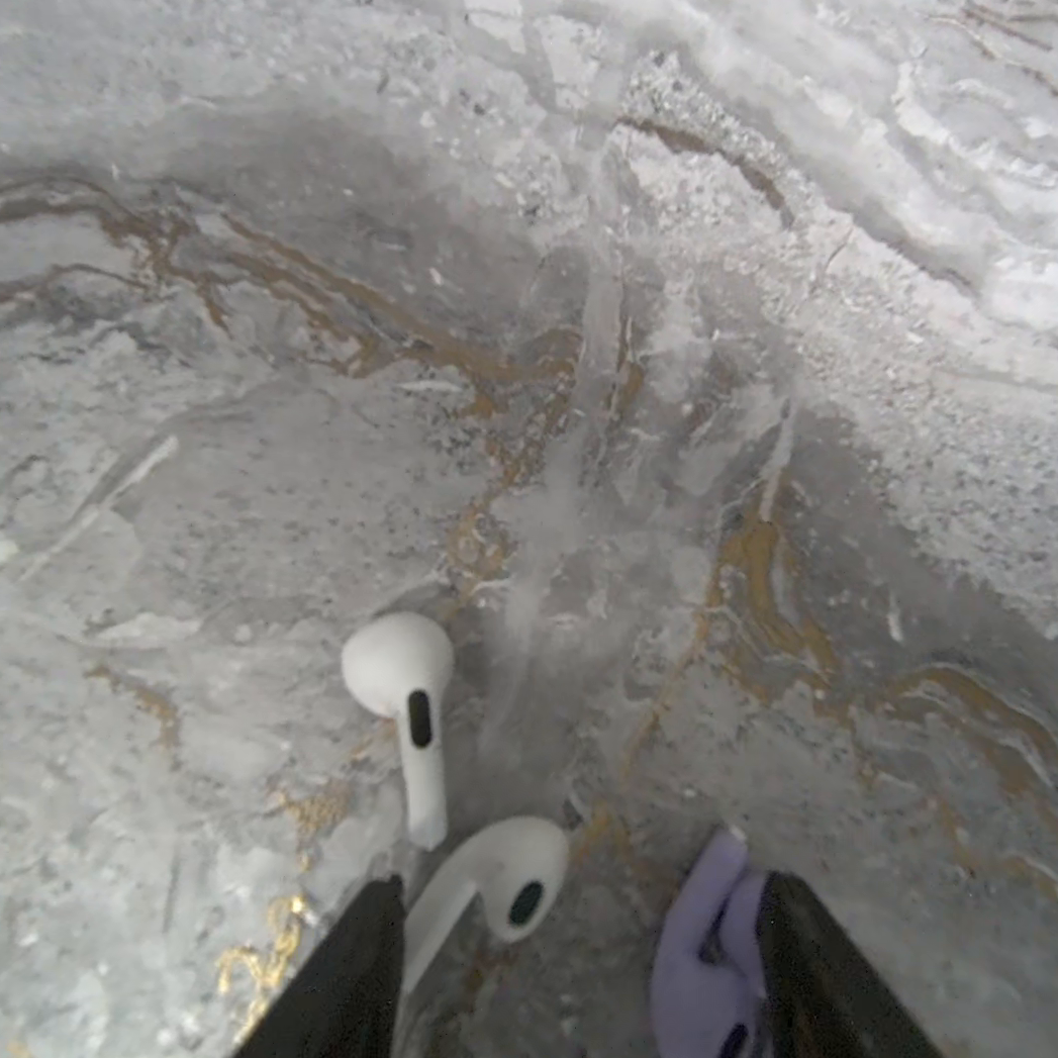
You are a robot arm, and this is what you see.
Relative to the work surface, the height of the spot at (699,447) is 0 centimeters.
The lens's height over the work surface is 12 centimeters.
